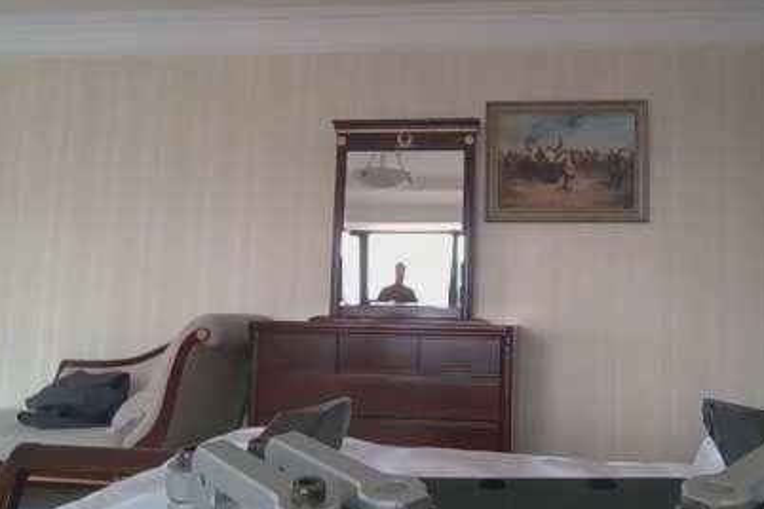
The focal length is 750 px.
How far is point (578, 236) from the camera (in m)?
3.659
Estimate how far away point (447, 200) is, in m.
3.696
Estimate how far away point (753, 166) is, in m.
3.614
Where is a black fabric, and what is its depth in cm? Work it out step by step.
Pixel: (80, 399)
Edges: (27, 399), (124, 399)
Span in the image = 124 - 27 = 97 px
Physical span ≈ 42.0 cm
Distance = focal length * physical span / span in the image = 750 * 42.0 / 97 = 324.7 cm
